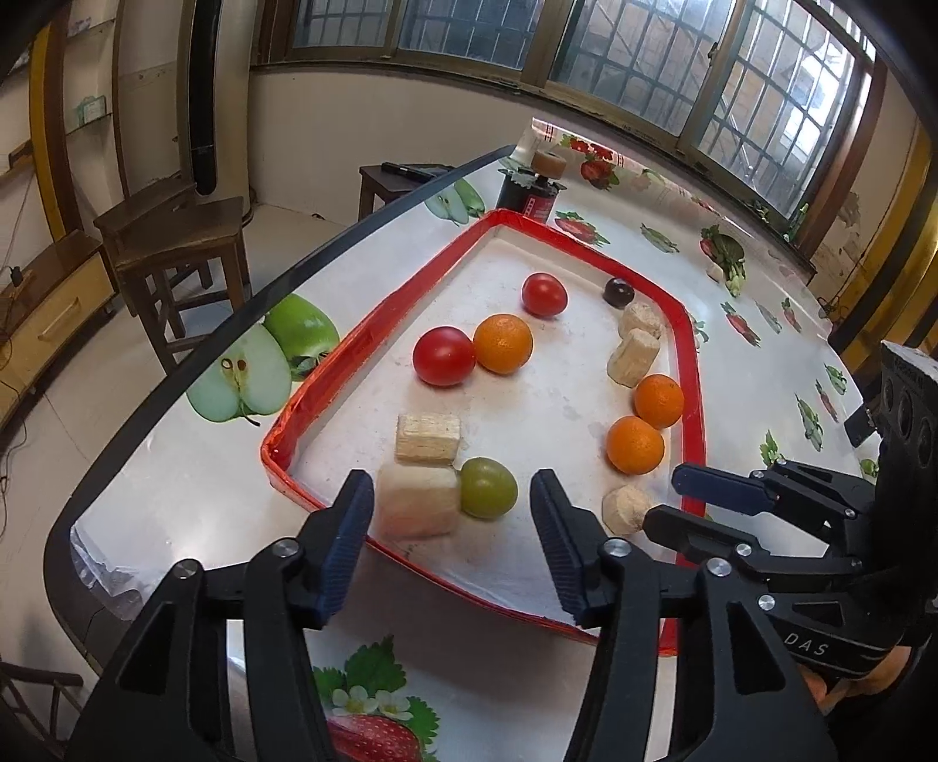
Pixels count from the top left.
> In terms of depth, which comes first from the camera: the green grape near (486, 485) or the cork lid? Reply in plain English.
It's the green grape.
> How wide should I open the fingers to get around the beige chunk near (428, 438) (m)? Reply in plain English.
Best guess: 0.027 m.
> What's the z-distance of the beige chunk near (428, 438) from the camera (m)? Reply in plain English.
Depth: 0.151 m.
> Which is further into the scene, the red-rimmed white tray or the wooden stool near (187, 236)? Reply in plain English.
The wooden stool is farther.
